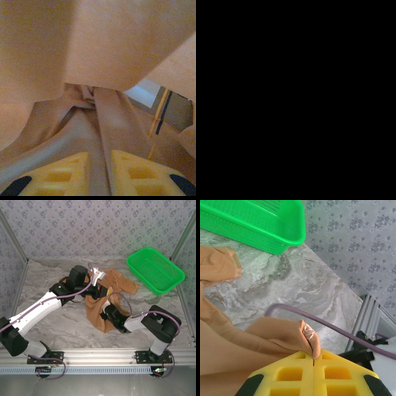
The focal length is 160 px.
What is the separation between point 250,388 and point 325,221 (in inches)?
25.62

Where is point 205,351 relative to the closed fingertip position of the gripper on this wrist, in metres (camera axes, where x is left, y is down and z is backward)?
(0.142, 0.043, -0.148)

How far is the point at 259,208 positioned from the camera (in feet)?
1.895

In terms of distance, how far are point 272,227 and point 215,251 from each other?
0.774ft

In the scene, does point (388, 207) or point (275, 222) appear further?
point (275, 222)

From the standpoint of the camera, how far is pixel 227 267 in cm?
40.0

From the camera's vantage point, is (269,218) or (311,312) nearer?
(311,312)

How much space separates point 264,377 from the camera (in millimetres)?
63

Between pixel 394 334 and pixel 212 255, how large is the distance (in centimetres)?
71.0

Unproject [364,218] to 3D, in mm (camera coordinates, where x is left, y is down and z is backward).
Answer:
(-230, -272, -531)

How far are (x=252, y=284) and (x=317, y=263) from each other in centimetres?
27.6

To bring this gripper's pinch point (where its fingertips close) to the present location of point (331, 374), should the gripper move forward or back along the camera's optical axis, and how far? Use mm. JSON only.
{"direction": "back", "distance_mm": 22}

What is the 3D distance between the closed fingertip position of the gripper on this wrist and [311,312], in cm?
39.2

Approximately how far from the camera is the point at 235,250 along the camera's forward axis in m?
0.455

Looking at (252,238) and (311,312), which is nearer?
(252,238)

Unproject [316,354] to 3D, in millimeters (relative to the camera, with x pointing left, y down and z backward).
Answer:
(-9, 28, -79)

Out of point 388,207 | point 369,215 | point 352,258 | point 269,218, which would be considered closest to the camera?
point 388,207

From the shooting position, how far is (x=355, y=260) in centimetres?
63.1

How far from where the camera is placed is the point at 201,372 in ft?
0.765

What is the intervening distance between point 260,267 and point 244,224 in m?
0.125

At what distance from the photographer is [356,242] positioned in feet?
1.940

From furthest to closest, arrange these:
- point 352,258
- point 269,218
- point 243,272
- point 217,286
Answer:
point 352,258 → point 269,218 → point 243,272 → point 217,286

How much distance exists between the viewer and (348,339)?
1.653ft

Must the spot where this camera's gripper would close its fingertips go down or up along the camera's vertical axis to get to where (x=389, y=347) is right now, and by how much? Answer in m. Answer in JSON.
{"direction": "down", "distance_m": 0.031}

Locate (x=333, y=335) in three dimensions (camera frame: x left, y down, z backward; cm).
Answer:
(-10.8, 11.5, -48.2)

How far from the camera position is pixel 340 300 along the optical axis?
0.572 m

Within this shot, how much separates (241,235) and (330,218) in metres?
0.341
